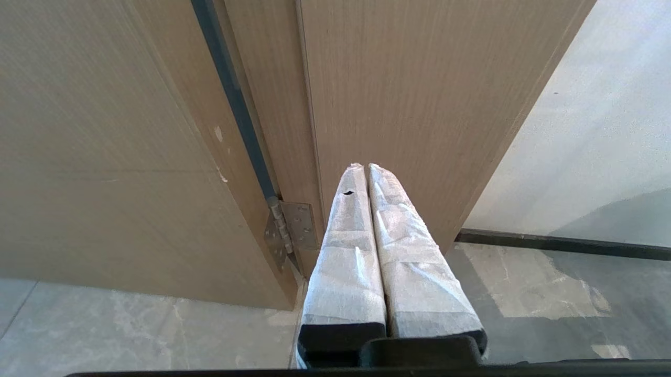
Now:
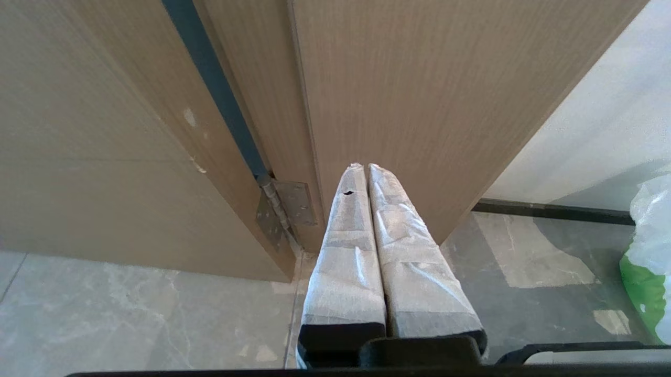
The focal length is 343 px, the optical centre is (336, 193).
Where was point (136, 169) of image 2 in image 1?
[167, 180]
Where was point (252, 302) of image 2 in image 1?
[254, 330]
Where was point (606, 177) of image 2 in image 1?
[588, 207]
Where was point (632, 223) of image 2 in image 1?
[625, 254]
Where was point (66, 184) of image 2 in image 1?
[101, 198]
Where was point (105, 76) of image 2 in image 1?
[161, 94]
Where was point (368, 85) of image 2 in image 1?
[364, 109]
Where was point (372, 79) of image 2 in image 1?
[367, 104]
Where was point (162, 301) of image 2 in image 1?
[166, 328]
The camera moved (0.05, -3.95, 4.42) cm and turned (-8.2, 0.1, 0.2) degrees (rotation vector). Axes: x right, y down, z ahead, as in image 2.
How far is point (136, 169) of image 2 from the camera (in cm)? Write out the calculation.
In image 1: (167, 180)
Lens distortion: small
Corrected for the turn = (167, 180) rotated by (8.2, -0.1, -0.2) degrees = (163, 131)
Parallax in y = 131 − 169 = -38 px
Pixels from centre = 131 − 193 = -62 px
Depth = (focal length × move down − pixels from centre × move ahead) ÷ parallax = (343 × (-3.95) − (-62) × 4.42) ÷ (-38) = (-1354.85 − (-274.04)) ÷ (-38) = -1080.81 ÷ (-38) = 28.4 cm
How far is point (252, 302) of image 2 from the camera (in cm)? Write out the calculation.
In image 1: (254, 330)
Lens distortion: small
Corrected for the turn = (254, 330) rotated by (8.2, -0.1, -0.2) degrees = (257, 276)
Parallax in y = 276 − 302 = -26 px
Pixels from centre = 276 − 193 = 83 px
Depth = (focal length × move down − pixels from centre × move ahead) ÷ parallax = (343 × (-3.95) − 83 × 4.42) ÷ (-26) = (-1354.85 − 366.86) ÷ (-26) = -1721.71 ÷ (-26) = 66.2 cm
